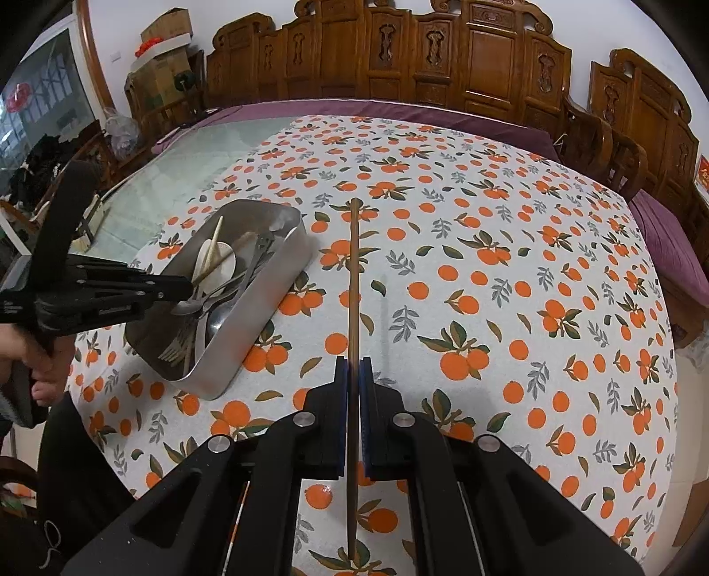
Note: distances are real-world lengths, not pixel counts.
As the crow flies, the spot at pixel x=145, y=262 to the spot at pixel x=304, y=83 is 131.4 cm.
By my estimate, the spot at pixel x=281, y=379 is 22.5 cm from the camera.
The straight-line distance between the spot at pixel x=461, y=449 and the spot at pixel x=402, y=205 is 32.3 cm.
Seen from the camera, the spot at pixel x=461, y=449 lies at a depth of 7.0 cm.
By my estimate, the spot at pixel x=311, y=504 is 16.2 cm from the camera.
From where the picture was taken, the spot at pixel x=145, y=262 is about 33.8 cm away.
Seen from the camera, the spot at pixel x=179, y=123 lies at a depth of 125.4 cm.
